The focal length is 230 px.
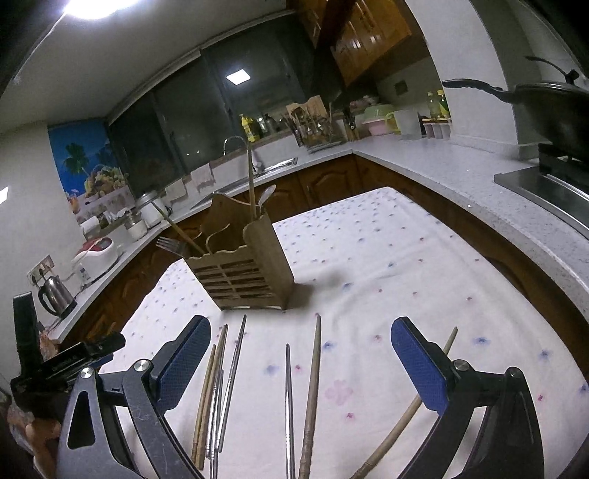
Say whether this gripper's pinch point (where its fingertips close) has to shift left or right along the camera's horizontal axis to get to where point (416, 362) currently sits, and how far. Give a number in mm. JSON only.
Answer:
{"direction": "right", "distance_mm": 48}

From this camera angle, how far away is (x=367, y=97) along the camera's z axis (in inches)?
58.33

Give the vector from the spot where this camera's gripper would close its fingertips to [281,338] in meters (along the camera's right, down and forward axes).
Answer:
(-0.025, 0.077, 0.157)

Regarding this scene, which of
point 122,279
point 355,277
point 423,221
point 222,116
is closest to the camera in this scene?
point 355,277

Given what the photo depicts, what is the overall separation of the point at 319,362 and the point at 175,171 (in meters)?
2.31

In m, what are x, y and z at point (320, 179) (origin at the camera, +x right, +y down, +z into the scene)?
(0.123, -0.431, 1.291)

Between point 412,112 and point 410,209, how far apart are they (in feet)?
2.54

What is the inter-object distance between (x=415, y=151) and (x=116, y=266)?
1.56 m

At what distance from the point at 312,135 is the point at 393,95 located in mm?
737

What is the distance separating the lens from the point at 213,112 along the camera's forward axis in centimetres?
167.6

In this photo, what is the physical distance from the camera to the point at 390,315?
249mm

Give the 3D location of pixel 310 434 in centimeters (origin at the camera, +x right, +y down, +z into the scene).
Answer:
(1.0, 16.8, 16.1)

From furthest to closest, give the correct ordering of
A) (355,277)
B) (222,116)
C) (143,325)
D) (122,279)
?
1. (222,116)
2. (122,279)
3. (143,325)
4. (355,277)

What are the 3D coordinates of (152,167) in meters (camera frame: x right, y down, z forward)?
(-1.532, -0.887, 1.882)

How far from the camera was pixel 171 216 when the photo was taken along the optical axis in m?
1.68

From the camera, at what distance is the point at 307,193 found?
4.378 ft

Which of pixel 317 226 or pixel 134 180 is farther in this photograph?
pixel 134 180

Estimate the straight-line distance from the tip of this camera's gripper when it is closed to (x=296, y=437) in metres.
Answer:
0.14

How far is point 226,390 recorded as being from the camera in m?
0.23

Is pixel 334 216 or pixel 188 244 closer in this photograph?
pixel 188 244

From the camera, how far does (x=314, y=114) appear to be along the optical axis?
1406 mm

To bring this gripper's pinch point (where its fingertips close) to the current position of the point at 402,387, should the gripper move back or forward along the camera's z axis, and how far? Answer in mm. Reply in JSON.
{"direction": "forward", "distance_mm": 40}

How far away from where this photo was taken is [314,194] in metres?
1.34

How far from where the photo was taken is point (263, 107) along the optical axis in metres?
1.65

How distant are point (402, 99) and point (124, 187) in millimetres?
2691

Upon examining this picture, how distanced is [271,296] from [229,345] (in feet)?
0.32
